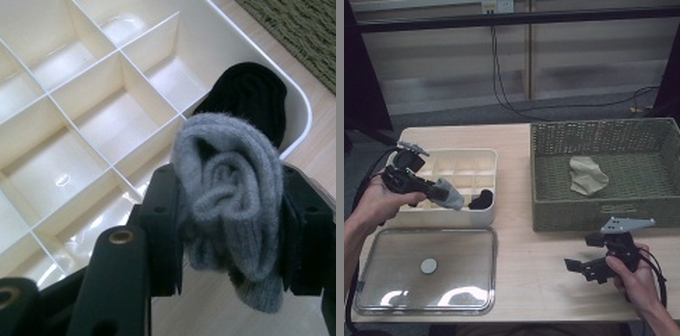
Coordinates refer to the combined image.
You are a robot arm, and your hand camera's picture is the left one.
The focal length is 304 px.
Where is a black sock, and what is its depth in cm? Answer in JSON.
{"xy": [245, 95], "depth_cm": 19.4}
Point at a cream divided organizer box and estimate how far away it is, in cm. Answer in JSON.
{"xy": [3, 140], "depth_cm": 19.5}
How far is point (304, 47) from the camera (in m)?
0.278
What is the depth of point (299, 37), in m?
0.277
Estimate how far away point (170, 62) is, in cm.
26.6
